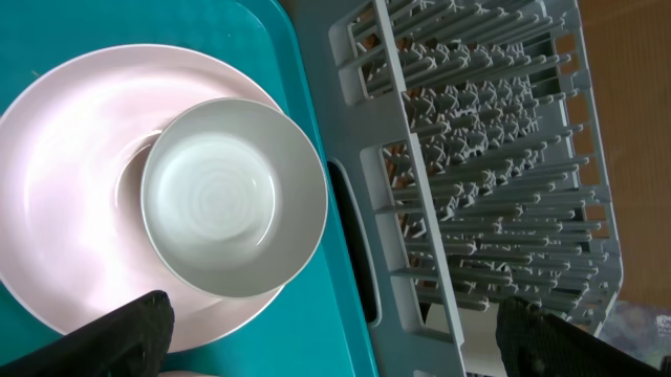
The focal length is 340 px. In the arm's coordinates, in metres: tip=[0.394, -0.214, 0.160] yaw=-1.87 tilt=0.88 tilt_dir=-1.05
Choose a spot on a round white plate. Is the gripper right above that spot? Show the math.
Round white plate: at (87, 118)
Spot straight below the gripper: (188, 270)
Error right in the picture ≈ -0.056 m
Error up in the picture ≈ 0.085 m
Picture right, in the arm's axes = (cos(yaw), sin(yaw)) = (cos(-1.87), sin(-1.87)) = (-0.295, -0.956)
Picture up, in the arm's axes = (-sin(yaw), cos(yaw)) = (0.956, -0.295)
Move = error right * picture right + error up * picture up = -0.056 * (-0.295, -0.956) + 0.085 * (0.956, -0.295) = (0.098, 0.028) m
New position = tip + move = (0.394, -0.214) + (0.098, 0.028) = (0.492, -0.186) m
Distance to move = sqrt(0.098^2 + 0.028^2) = 0.102 m
Lined up (within 0.02 m)? 0.102 >= 0.02, so no
